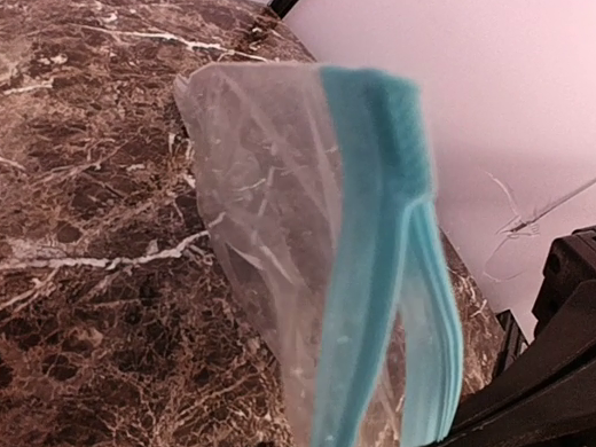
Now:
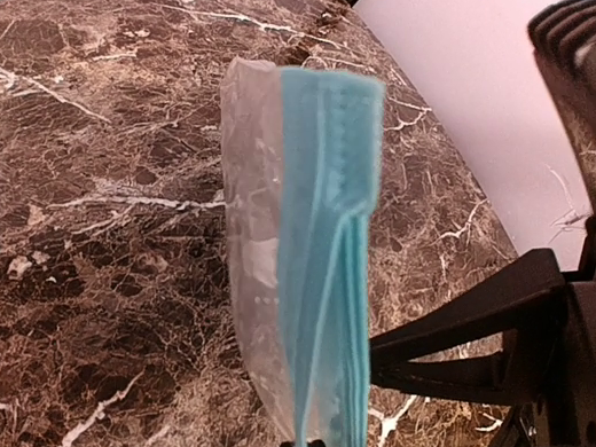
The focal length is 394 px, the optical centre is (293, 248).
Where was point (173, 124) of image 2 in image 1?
[96, 166]
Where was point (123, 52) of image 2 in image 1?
[37, 82]
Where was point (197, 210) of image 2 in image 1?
[130, 267]
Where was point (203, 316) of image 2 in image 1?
[150, 392]
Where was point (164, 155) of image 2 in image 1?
[87, 204]
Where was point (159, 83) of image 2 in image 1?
[79, 117]
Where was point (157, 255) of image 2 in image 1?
[90, 326]
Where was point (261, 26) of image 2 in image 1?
[189, 45]
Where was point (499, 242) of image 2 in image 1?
[446, 257]
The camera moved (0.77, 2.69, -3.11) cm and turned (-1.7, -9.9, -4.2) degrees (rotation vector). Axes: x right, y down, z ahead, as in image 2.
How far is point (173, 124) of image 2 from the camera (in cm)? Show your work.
Match in image 1: (96, 166)
Lens distortion: too large to triangulate
Estimated depth ~ 30.1 cm
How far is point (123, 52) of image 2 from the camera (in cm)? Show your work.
Match in image 1: (37, 82)
Lens distortion: too large to triangulate
Estimated depth ~ 30.3 cm
